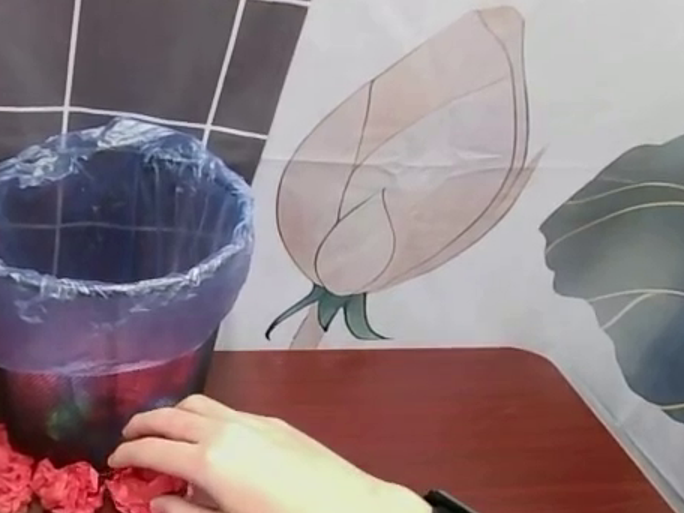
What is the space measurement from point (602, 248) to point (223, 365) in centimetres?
41.5

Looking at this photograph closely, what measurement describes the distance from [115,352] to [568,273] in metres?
0.54

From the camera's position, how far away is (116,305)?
17.50 inches

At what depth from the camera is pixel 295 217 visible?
0.71 meters

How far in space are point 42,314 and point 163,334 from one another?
9.2cm

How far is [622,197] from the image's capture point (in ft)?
2.62

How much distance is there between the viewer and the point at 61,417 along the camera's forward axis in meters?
0.54

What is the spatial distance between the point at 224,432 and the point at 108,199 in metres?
0.32

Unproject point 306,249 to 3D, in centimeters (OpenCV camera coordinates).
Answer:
(-3.7, -0.7, 73.8)

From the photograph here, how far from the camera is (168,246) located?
65.9cm

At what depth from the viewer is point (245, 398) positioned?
0.74 m

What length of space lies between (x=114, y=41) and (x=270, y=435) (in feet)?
1.20

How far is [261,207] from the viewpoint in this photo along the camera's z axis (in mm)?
689

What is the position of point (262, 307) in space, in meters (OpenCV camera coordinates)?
(-0.086, 0.062, 0.771)

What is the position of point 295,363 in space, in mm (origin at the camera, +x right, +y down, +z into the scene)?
(-52, 135, 812)

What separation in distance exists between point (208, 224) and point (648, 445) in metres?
0.53

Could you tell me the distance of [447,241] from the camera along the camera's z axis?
768 millimetres

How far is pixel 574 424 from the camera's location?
2.660ft
